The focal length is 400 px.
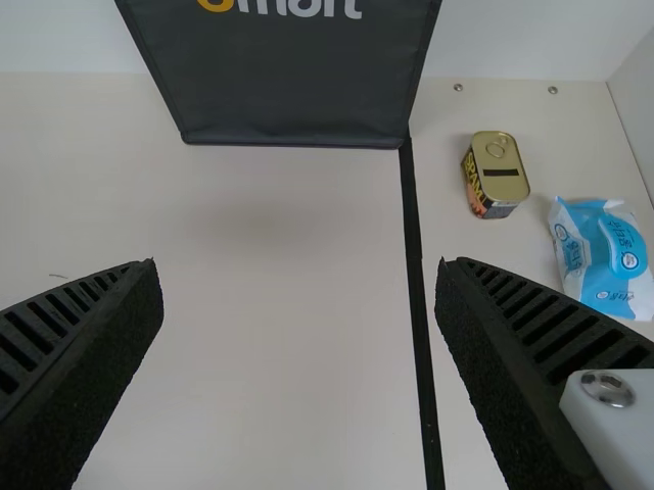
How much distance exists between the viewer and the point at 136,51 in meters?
0.567

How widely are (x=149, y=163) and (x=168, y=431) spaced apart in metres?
0.330

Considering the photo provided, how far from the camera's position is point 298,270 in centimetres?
46.6

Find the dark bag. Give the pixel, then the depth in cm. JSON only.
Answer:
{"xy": [287, 92], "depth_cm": 46.2}

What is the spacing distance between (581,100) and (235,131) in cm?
50.5

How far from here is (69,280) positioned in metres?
0.458

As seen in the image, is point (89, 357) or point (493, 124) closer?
point (89, 357)

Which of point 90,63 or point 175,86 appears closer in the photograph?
point 175,86

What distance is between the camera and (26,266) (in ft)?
1.518

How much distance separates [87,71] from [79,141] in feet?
0.432

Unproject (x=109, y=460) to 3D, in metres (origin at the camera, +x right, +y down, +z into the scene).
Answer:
(-0.209, 0.207, 0.380)

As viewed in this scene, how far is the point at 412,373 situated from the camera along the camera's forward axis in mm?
418

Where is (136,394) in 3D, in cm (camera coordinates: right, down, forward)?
(-19.5, 15.3, 40.6)

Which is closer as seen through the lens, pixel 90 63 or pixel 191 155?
pixel 191 155

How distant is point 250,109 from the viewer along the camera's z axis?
0.489m

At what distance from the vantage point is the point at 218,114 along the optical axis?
0.498 m

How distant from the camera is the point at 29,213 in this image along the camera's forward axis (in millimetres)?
493

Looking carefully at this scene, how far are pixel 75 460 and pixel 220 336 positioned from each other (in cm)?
37.1
